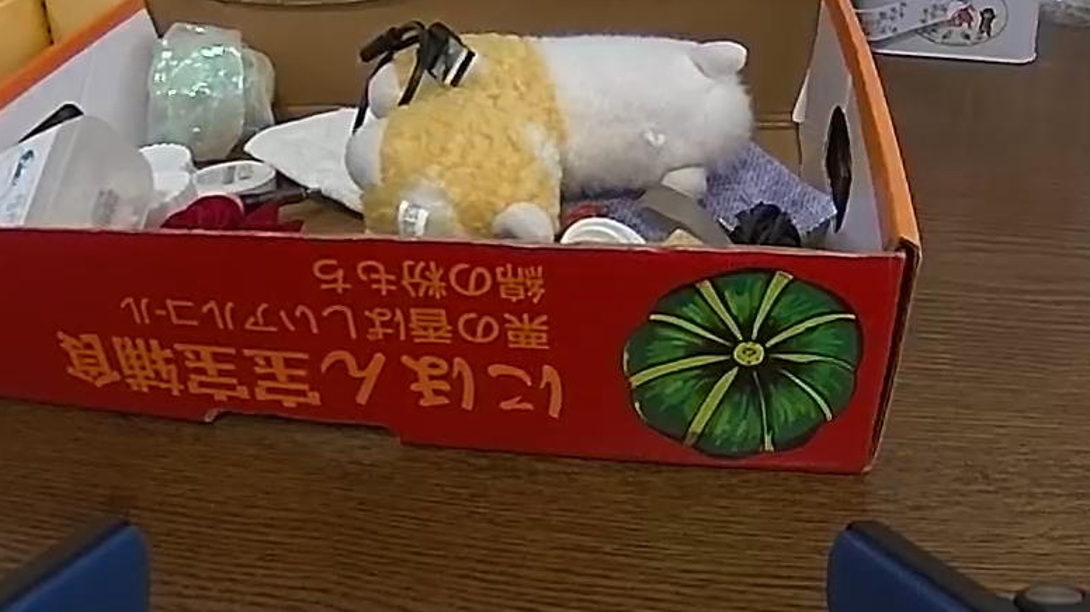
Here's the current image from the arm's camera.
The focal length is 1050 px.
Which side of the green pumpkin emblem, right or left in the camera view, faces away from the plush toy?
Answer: Right.
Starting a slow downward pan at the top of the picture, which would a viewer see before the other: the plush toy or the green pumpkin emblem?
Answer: The plush toy.
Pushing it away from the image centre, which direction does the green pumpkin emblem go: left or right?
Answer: Right.
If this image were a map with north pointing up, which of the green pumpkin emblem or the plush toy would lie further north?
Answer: The plush toy.
